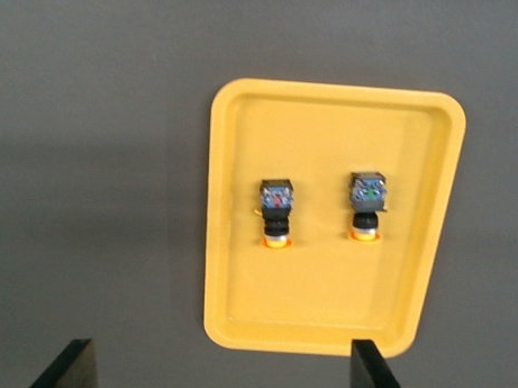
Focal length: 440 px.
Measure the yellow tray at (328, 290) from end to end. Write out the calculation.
Actual size: about 26.4 cm
Edges: (208, 211), (441, 227)
Size in the image = sqrt((441 - 208)^2 + (227 - 211)^2) = 234 px
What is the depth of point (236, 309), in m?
0.566
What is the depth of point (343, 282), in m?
0.549
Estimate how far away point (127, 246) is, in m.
0.540
